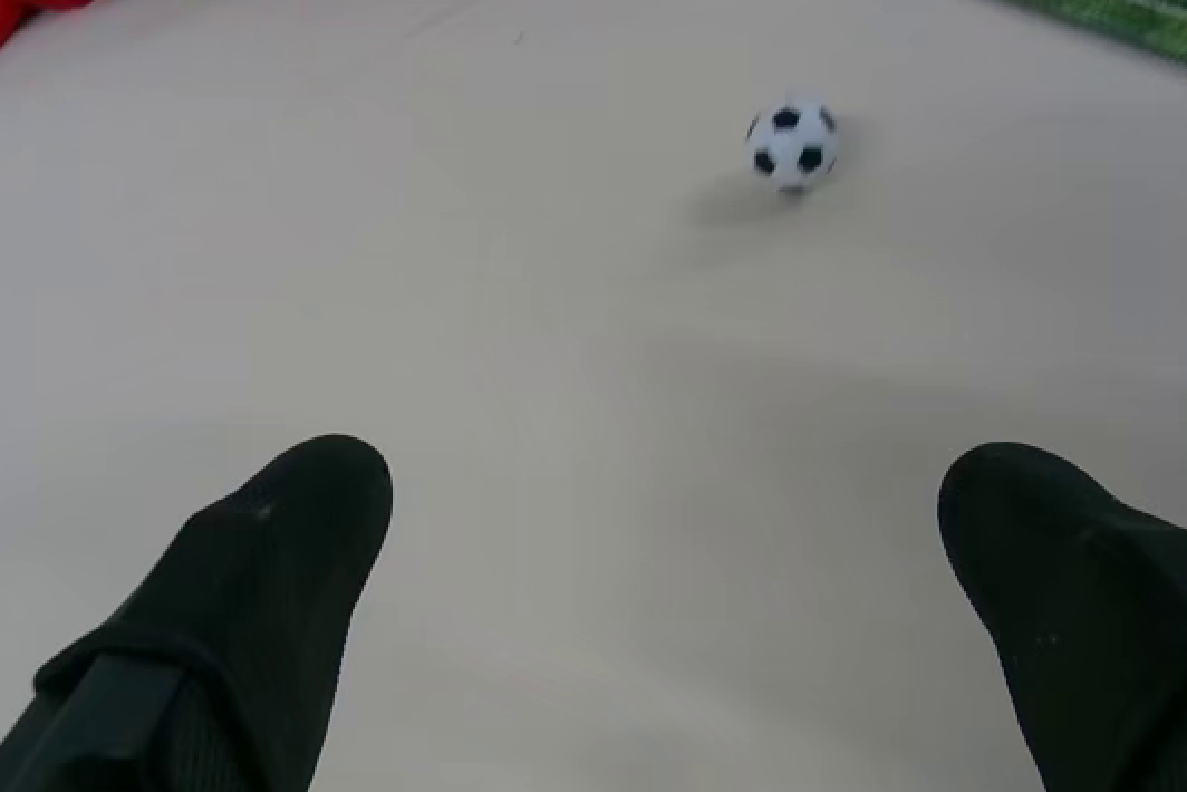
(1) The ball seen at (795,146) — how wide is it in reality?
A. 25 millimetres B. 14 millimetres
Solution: A
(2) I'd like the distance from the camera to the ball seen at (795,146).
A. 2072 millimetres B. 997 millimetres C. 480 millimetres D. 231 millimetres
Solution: D
